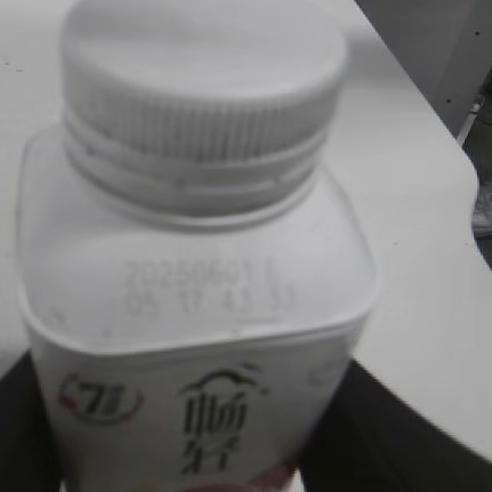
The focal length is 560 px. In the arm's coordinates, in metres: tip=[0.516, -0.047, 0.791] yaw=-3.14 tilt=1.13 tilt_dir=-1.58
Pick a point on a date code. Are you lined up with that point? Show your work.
Date code: at (195, 290)
Going straight down, the gripper lands at: (171, 465)
Offset right in the picture ~ -0.001 m
Offset up in the picture ~ -0.015 m, after correcting for the viewing angle (in raw pixels, the point is above the landing spot)
Picture right, in the arm's axes = (cos(yaw), sin(yaw)) = (cos(-3.14), sin(-3.14)) = (-1.000, -0.002)
Picture up, in the arm's axes = (-sin(yaw), cos(yaw)) = (0.002, -1.000)
Move = offset right * picture right + offset up * picture up = -0.001 * (-1.000, -0.002) + (-0.015) * (0.002, -1.000) = (0.001, 0.015) m
New position = tip + move = (0.516, -0.047) + (0.001, 0.015) = (0.517, -0.032) m
Distance to move = sqrt(0.001**2 + 0.015**2) = 0.015 m
Lined up (within 0.02 m)? 0.015 < 0.02, so yes
